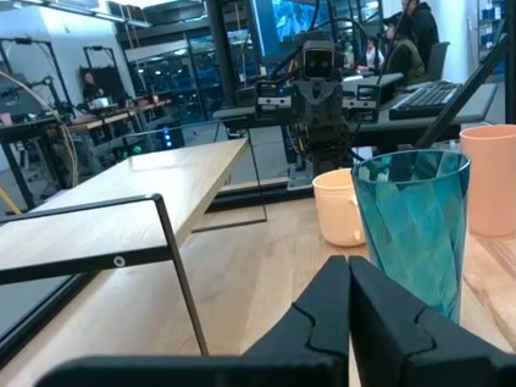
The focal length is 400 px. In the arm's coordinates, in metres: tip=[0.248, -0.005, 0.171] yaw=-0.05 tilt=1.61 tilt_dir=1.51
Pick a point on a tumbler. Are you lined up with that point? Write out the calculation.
Tumbler: at (412, 230)
Going straight down, the gripper lands: below the image
Offset right in the image ~ 0.053 m
Offset up in the image ~ 0.163 m
Image right, in the arm's axes = (cos(yaw), sin(yaw)) = (cos(-0.05), sin(-0.05)) = (0.999, -0.050)
Image up, in the arm's axes = (-sin(yaw), cos(yaw)) = (0.050, 0.999)
Move = offset right * image right + offset up * image up = 0.053 * (0.999, -0.050) + 0.163 * (0.050, 0.999) = (0.061, 0.160) m
New position = tip + move = (0.248, -0.005) + (0.061, 0.160) = (0.309, 0.155) m
Length of the move = sqrt(0.061**2 + 0.160**2) = 0.171 m
Lined up (within 0.02 m)? 0.171 >= 0.02, so no
